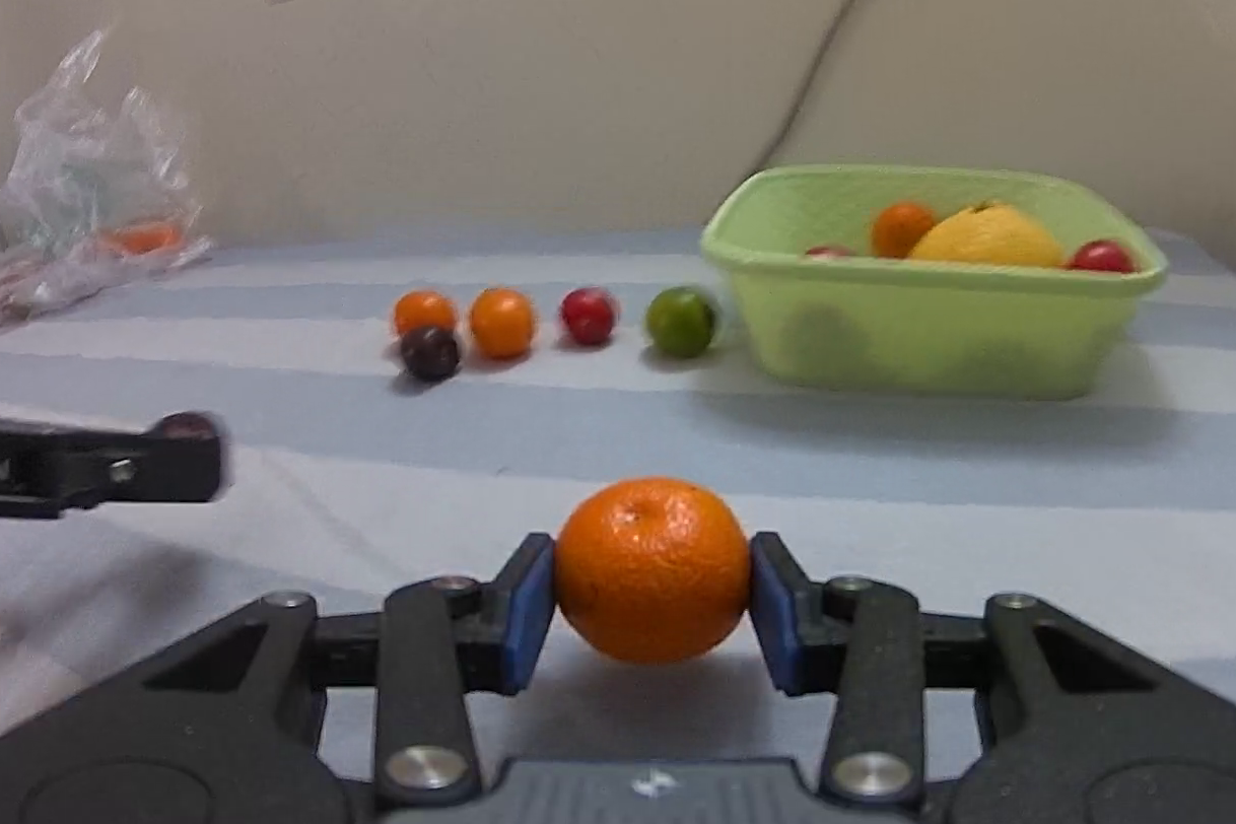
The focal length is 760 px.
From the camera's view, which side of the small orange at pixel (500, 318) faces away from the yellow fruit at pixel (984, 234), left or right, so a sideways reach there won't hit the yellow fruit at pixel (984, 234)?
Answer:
left
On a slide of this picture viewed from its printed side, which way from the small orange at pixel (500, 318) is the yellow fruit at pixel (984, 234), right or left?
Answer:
right
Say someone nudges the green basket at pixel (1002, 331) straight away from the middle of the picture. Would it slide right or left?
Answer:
right
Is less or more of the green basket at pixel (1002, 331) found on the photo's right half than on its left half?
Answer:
more
